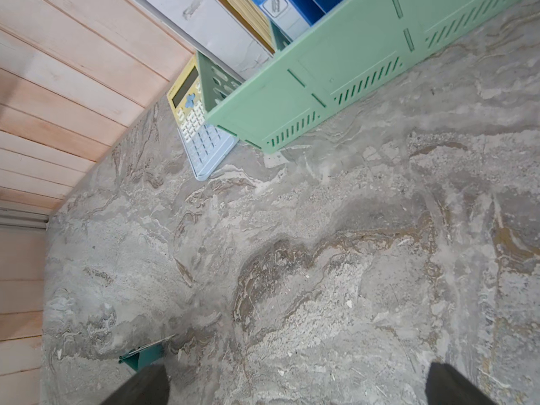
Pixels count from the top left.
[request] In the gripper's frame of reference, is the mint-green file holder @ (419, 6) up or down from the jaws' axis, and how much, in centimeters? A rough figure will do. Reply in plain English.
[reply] Approximately 12cm up.
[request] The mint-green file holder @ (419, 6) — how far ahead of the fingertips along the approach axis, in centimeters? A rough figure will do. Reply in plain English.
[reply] I'd say 17cm.
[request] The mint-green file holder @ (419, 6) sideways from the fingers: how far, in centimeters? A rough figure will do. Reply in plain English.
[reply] Should be 8cm right.
